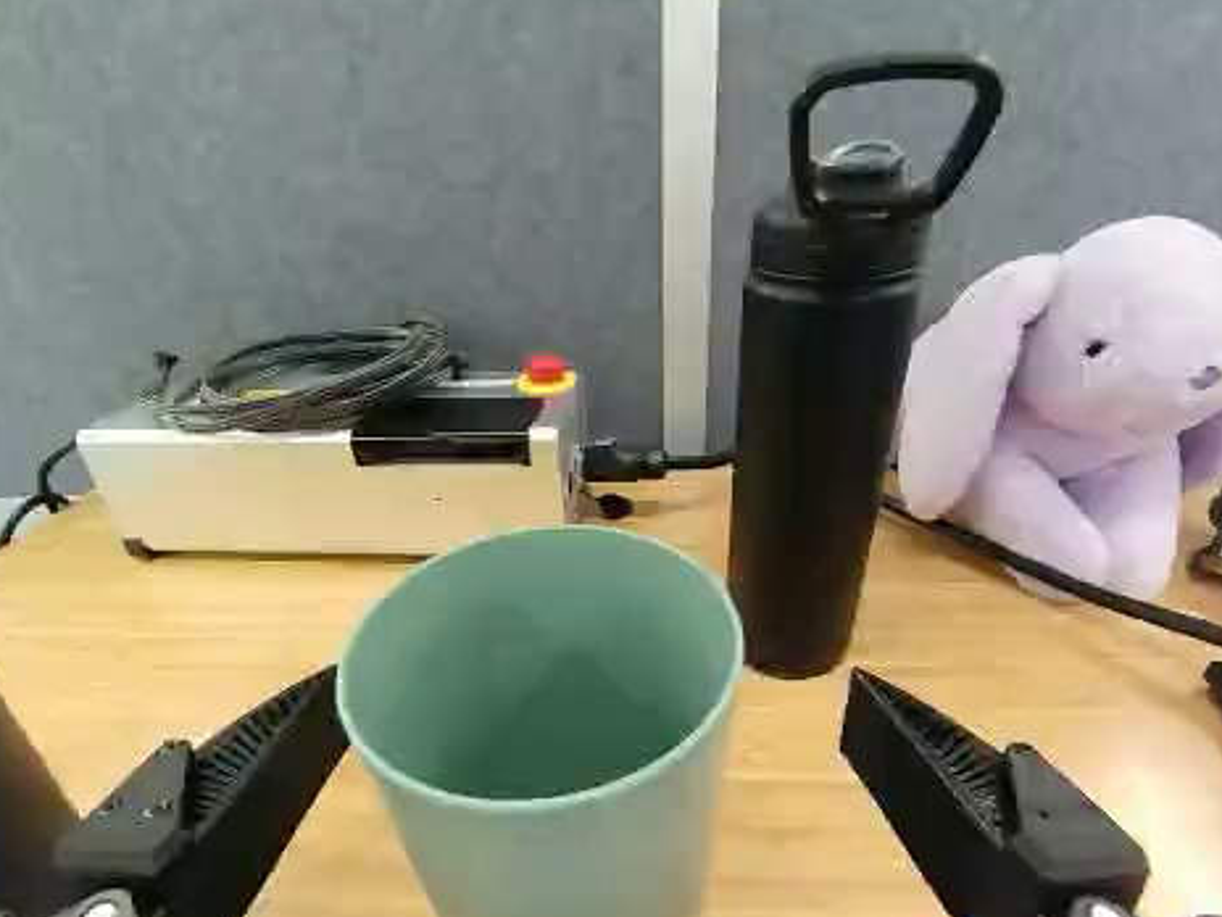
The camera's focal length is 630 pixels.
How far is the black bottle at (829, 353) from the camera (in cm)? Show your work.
Real size: about 6.7 cm
Endpoints: (742, 329), (904, 375)
Size in the image = sqrt((904 - 742)^2 + (375 - 329)^2) = 168 px
Depth = focal length * real size / size in the image = 630 * 6.7 / 168 = 25.1 cm
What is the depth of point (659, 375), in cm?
58.1
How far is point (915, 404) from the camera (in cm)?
40.3
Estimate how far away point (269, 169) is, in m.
0.501
